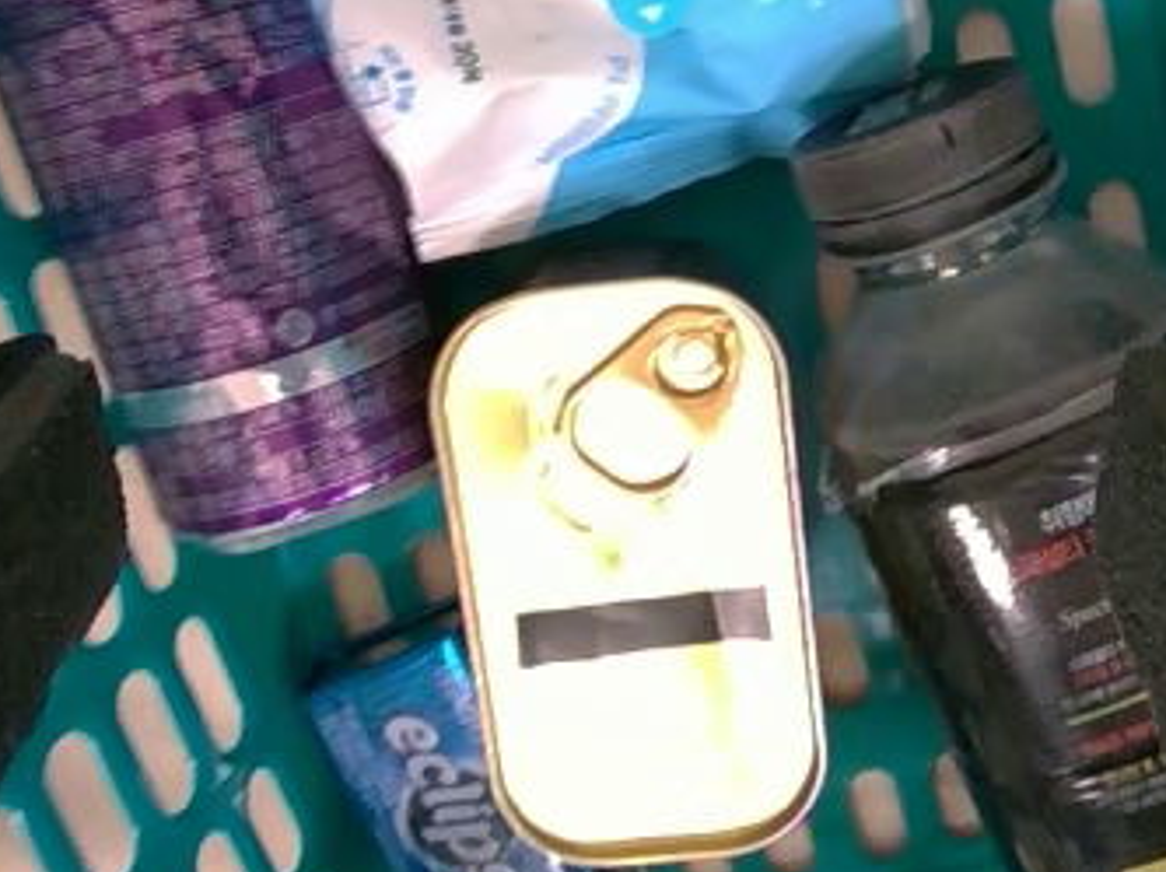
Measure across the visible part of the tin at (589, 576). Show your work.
True size ≈ 5.7 cm
Edges: (462, 591), (803, 553)
Apparent size = sqrt((803 - 462)^2 + (591 - 553)^2) = 343 px
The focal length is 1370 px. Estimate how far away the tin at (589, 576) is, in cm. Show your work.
Distance = focal length * true size / apparent size = 1370 * 5.7 / 343 = 22.8 cm
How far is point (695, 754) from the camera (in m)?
0.23
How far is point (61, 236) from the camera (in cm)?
21.1
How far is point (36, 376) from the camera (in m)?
0.11
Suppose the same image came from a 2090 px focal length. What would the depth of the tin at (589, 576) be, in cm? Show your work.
Distance = focal length * true size / apparent size = 2090 * 5.7 / 343 = 34.7 cm
